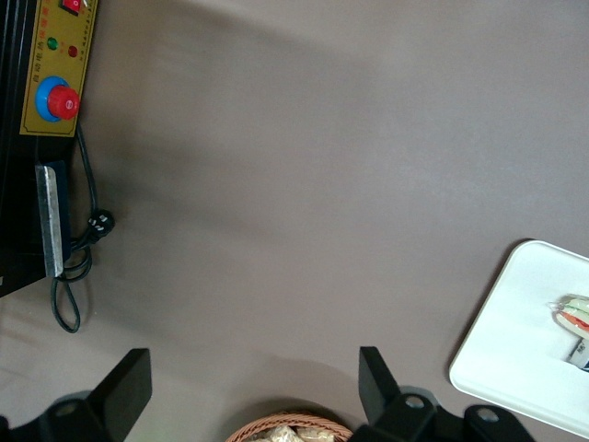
How far off is the spot at pixel (480, 368) from whoever took this picture (metres)? Number only. Answer: 0.546
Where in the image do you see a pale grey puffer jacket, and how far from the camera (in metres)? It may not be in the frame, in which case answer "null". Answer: null
What is the distance between the spot at pixel (392, 47) and the spot at pixel (339, 178), measured point to point (metres)? Number only. Answer: 0.185
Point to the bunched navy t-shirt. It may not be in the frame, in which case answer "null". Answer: null
Give the pixel coordinates of the tray. It may not be in the frame, in which case answer "null". Answer: (515, 350)
